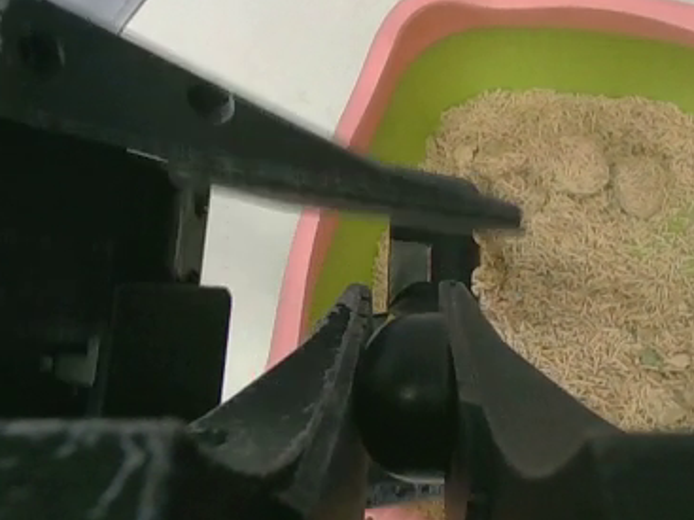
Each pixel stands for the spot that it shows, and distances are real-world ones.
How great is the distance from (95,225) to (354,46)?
433 mm

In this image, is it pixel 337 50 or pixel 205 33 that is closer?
pixel 337 50

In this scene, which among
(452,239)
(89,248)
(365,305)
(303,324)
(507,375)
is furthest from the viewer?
(303,324)

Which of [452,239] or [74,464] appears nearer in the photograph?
[74,464]

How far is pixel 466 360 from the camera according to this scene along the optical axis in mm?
101

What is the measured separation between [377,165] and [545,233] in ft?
1.001

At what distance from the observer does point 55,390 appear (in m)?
0.164

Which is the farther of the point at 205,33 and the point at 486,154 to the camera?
the point at 205,33

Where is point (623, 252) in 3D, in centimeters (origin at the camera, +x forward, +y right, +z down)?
(43.3, 16.7, -0.5)

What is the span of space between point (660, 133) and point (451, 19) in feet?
0.495

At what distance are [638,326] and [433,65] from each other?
0.198 metres

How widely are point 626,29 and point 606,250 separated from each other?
138 millimetres

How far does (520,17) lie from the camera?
1.213 feet

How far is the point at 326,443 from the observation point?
75 mm

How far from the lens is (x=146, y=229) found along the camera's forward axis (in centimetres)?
17.2

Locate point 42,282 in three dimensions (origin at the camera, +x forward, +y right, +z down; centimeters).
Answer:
(14.6, -5.8, 0.4)

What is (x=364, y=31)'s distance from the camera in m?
0.557

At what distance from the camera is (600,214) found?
436 millimetres

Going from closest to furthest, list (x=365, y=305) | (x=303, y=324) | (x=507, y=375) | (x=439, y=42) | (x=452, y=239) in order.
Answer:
1. (x=507, y=375)
2. (x=365, y=305)
3. (x=452, y=239)
4. (x=303, y=324)
5. (x=439, y=42)

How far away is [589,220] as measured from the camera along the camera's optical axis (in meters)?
0.438

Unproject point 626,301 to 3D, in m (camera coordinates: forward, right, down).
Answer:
(0.417, 0.163, 0.024)

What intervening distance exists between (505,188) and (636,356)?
0.122 metres

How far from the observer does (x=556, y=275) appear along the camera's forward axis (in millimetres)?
437
